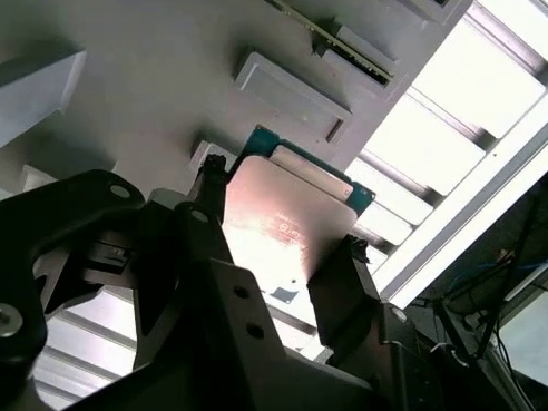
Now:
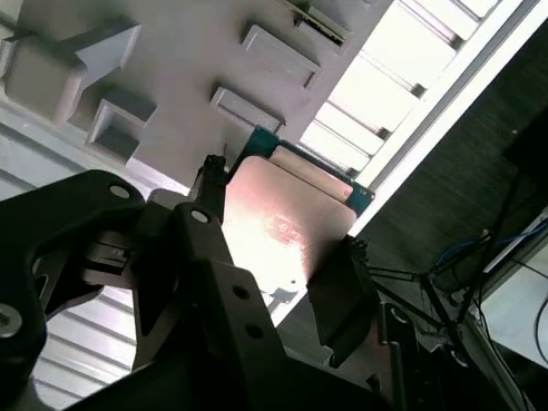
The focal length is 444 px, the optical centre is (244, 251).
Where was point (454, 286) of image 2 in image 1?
[469, 310]
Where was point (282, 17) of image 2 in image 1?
[296, 41]
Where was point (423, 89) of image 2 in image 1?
[492, 138]
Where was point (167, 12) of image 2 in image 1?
[124, 33]
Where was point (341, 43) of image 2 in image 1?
[385, 81]
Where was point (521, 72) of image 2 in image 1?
hidden
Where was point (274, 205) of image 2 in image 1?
moved
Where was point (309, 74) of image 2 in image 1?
[333, 122]
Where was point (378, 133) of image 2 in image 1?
[425, 196]
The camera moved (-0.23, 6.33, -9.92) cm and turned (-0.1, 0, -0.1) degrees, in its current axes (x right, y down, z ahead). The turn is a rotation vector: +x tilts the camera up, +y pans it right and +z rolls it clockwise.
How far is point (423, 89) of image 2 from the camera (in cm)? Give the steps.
Same point in image 1: (492, 138)
Lens distortion: small
Without the rotation = (492, 138) rotated by (0.1, 0, 0.1) degrees = (492, 138)
Parallax in x = 492 - 423 = 69 px
Pixels from centre = 492 - 244 = 248 px
Depth = (focal length * move right - pixels from centre * move ahead) / parallax = (444 * (-0.23) - 248 * (-9.92)) / 69 = (-102.12 - (-2460.16)) / 69 = 2358.04 / 69 = 34.2 cm
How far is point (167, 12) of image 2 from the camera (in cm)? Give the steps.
Same point in image 1: (124, 33)
Lens distortion: small
Without the rotation = (124, 33) rotated by (0.1, 0, 0.1) degrees = (124, 32)
Parallax in x = 124 - 167 = -43 px
Pixels from centre = 124 - 244 = -120 px
Depth = (focal length * move right - pixels from centre * move ahead) / parallax = (444 * (-0.23) - (-120) * (-9.92)) / (-43) = (-102.12 - 1190.4) / (-43) = -1292.52 / (-43) = 30.1 cm
